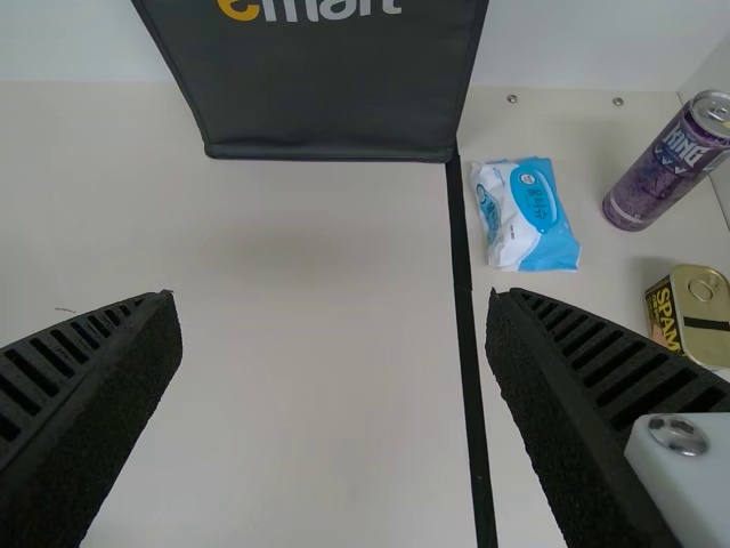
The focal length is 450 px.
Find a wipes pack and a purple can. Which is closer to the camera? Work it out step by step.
Wipes pack: pixel (526, 225), depth ≈ 43.9 cm
Purple can: pixel (692, 145), depth ≈ 38.4 cm
Depths: 38.4 < 43.9
Closer: purple can
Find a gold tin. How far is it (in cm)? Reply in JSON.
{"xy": [688, 305], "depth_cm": 41.8}
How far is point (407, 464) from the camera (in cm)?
39.8
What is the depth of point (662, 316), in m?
0.435
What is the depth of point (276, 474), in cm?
39.3
